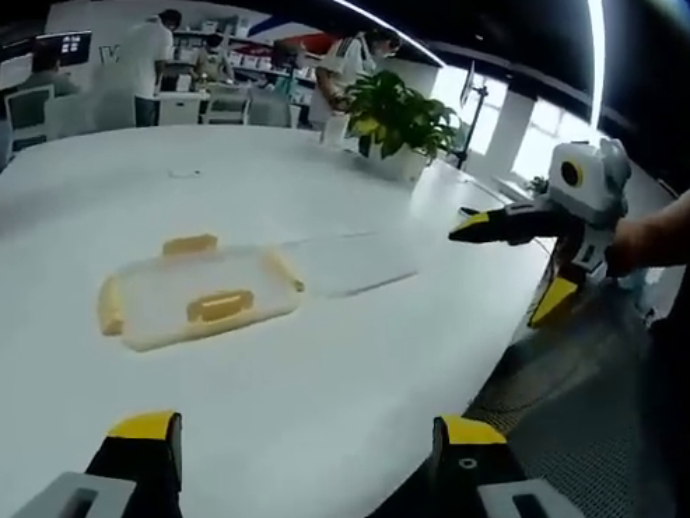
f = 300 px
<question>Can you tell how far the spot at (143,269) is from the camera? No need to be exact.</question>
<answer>26 cm</answer>
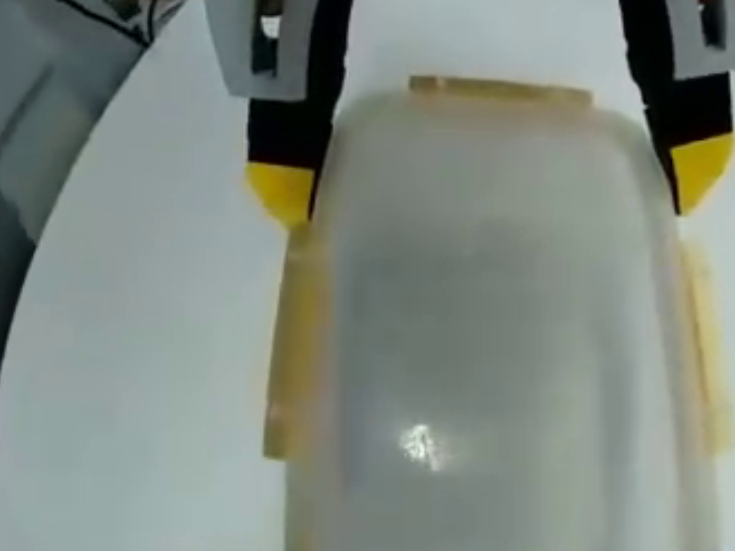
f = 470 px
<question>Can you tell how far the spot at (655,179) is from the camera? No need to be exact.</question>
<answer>15 cm</answer>
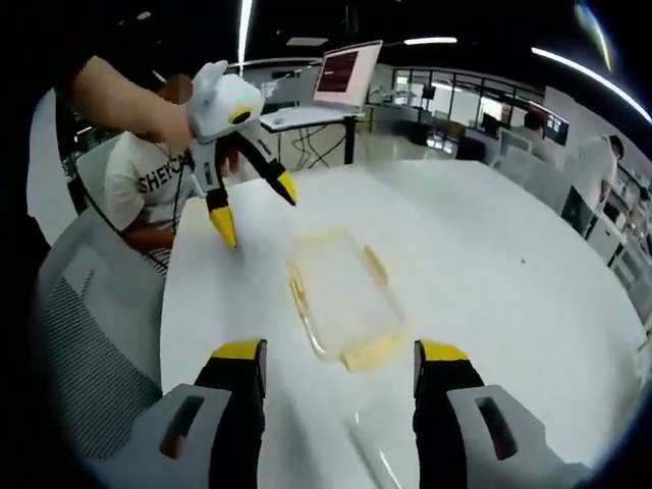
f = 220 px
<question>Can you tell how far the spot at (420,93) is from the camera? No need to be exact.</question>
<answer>408 cm</answer>
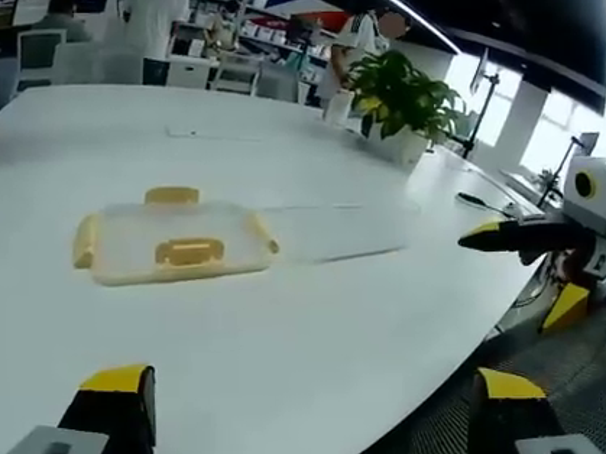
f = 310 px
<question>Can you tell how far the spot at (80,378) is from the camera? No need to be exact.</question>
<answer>14 cm</answer>
